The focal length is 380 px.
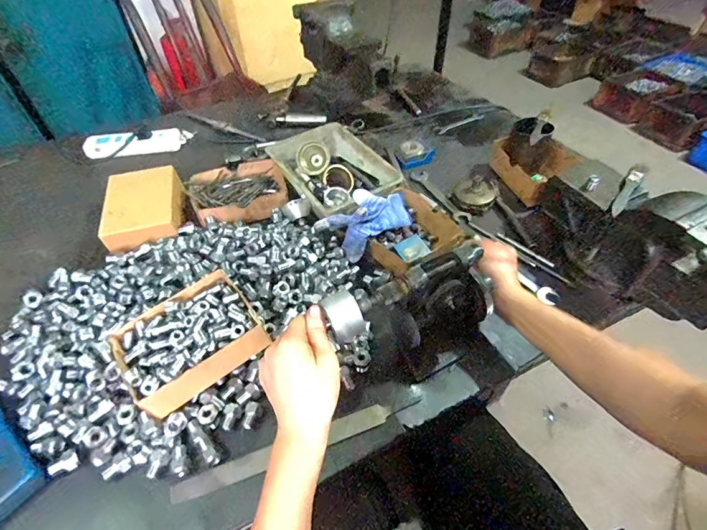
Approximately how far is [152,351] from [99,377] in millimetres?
86

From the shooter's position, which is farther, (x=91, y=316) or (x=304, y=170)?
(x=304, y=170)

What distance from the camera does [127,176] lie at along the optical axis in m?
0.715

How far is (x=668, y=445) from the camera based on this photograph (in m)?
0.367

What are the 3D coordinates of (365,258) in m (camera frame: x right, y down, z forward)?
(0.021, -0.011, 0.650)

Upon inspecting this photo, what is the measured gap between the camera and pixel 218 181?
752 millimetres

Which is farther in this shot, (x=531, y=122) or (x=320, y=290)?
(x=531, y=122)

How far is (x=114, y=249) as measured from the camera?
0.638 metres

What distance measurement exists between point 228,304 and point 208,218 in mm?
259

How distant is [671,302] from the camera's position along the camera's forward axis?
0.546 m

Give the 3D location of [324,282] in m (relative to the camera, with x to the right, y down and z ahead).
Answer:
(-0.044, 0.026, 0.578)

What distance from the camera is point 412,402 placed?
488mm

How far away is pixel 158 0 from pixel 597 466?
223.9cm

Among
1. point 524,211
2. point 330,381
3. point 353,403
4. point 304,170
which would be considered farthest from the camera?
point 304,170

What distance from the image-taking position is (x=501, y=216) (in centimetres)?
73.3

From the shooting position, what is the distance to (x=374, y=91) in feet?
3.315

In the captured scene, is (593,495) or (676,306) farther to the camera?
(593,495)

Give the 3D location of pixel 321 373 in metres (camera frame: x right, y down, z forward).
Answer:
(-0.028, 0.095, 0.334)

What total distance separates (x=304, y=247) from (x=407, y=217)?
0.625ft

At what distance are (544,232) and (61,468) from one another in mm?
767

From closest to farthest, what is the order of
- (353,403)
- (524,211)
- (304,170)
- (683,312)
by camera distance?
(353,403) → (683,312) → (524,211) → (304,170)

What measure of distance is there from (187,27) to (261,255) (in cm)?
166.5

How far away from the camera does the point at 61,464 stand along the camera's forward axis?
42.5cm
